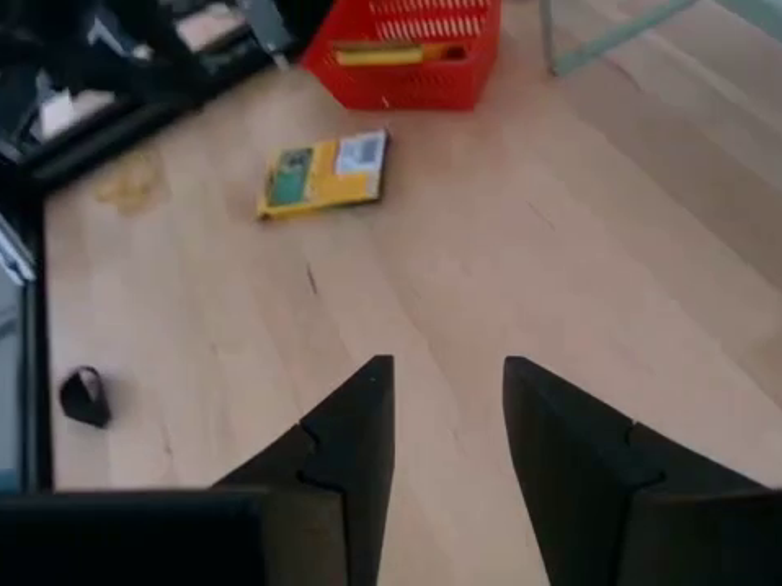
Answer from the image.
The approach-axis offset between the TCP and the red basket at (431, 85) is 35.1 cm.
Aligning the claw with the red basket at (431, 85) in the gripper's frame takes 0.9 cm to the right and 6.1 cm up.
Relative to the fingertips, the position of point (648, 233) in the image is higher.
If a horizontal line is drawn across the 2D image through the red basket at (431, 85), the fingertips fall below it.
